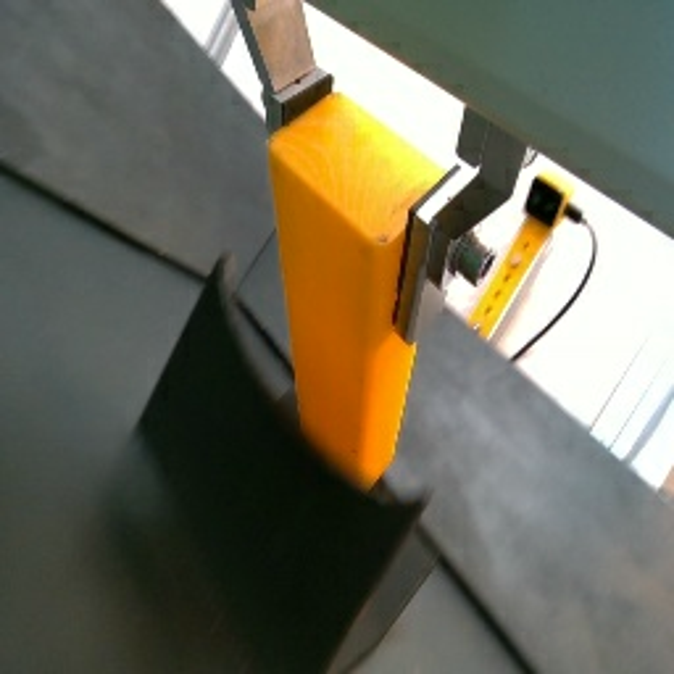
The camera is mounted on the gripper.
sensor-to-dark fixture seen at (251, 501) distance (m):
0.16
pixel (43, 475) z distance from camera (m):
0.14
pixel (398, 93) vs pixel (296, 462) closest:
pixel (296, 462)
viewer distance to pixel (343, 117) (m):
0.13
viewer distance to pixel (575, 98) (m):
0.06
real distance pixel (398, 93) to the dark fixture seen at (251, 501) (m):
0.71
